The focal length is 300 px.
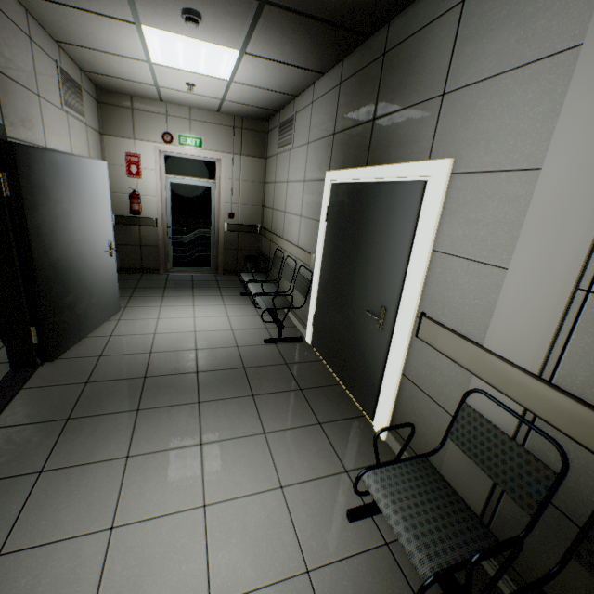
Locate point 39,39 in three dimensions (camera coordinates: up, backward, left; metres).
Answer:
(2.68, -3.10, 2.68)

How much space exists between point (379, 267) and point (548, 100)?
4.65 ft

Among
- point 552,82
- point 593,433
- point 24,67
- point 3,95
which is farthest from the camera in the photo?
point 24,67

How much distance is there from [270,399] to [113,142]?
560cm

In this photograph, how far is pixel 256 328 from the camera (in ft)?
14.3

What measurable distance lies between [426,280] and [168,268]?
5.93 m

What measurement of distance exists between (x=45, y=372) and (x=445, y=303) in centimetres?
365

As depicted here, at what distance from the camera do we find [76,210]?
3.23 m

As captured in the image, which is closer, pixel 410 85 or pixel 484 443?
pixel 484 443

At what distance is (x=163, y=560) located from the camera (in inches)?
61.5

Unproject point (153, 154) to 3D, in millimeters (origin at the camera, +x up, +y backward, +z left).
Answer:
(2756, -5746, 2774)

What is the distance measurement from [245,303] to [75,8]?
394 cm

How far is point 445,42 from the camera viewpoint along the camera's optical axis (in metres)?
1.91

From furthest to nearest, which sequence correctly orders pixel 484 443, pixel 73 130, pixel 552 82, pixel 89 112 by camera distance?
pixel 89 112 > pixel 73 130 > pixel 484 443 > pixel 552 82

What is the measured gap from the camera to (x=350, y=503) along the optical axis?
1.96 meters

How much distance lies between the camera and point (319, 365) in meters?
3.57

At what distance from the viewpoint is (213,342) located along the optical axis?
3844 mm

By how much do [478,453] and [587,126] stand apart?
1616 millimetres

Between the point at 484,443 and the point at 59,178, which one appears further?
the point at 59,178

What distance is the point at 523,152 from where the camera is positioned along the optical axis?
58.1 inches

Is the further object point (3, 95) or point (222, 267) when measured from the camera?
point (222, 267)

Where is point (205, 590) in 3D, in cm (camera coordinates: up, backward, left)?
(-144, -146, 45)

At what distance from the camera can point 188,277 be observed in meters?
6.42
